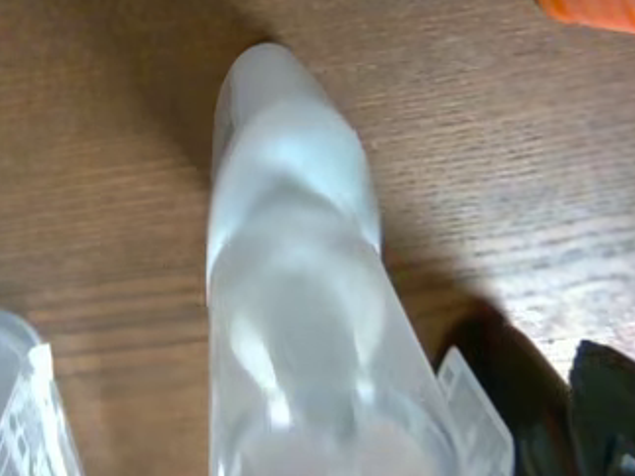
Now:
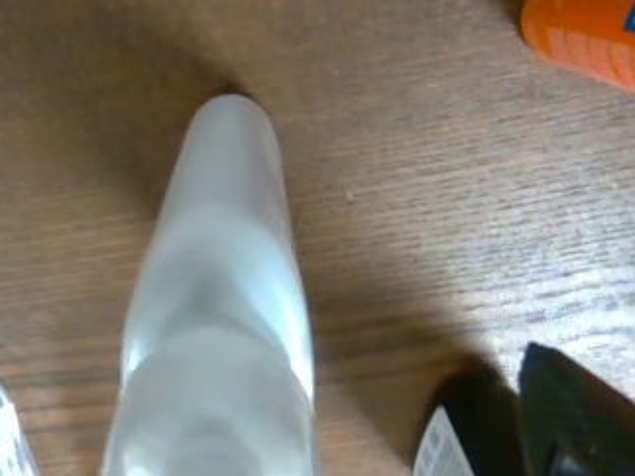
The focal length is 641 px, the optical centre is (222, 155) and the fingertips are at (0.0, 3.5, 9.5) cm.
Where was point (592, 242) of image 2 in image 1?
[593, 192]
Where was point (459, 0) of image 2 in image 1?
out of view
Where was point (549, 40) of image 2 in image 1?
out of view
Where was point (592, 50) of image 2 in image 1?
out of view
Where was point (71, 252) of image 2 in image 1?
[108, 198]
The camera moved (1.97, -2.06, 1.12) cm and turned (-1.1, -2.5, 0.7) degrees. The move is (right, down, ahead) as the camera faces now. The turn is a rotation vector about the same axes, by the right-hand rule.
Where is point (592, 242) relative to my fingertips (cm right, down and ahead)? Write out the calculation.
Same point in image 1: (593, 192)
Lens distortion: small
With the camera's turn undone = (593, 192) rotated by (1.1, 2.5, -0.7) degrees = (631, 176)
Disparity in y = 176 − 242 = -66 px
Pixels from centre = 176 − 155 = 21 px
Depth = (focal length × move down − pixels from centre × move ahead) / disparity = (641 × (-2.06) − 21 × 1.12) / (-66) = (-1320.46 − 23.52) / (-66) = -1343.98 / (-66) = 20.4 cm
Right of the camera ≈ 12.0 cm
Down from the camera ≈ 2.8 cm
Offset = (right, down, depth) − fingertips = (12.0, 2.8, 20.4) − (0.0, 3.5, 9.5) = (12.0, -0.7, 10.9) cm
Between the fingers? no
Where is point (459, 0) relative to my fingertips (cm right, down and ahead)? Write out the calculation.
Same point in image 1: out of view, so can't triangulate
Depth ≈ 17.6 cm
Right of the camera = (x − centre x) × depth / focal length = (459 − 222) × 17.6 / 641 = 6.5 cm
Down from the camera = (y − centre y) × depth / focal length = (0 − 155) × 17.6 / 641 = -4.3 cm
Offset = (right, down, depth) − fingertips = (6.5, -4.3, 17.6) − (0.0, 3.5, 9.5) = (6.5, -7.8, 8.1) cm
Between the fingers? no
